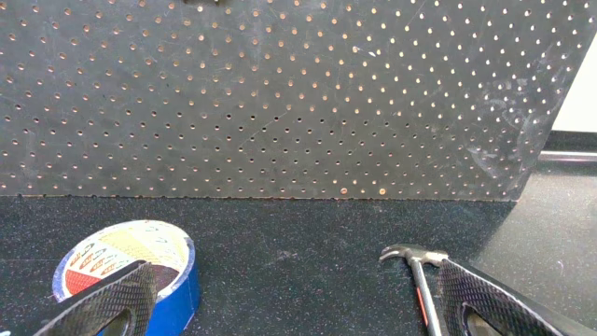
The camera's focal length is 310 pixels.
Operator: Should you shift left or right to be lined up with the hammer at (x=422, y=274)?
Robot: right
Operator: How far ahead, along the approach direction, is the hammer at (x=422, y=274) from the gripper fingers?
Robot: 13.2 centimeters
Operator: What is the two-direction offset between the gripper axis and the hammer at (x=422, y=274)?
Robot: 11.3 centimeters right, 14.5 centimeters down
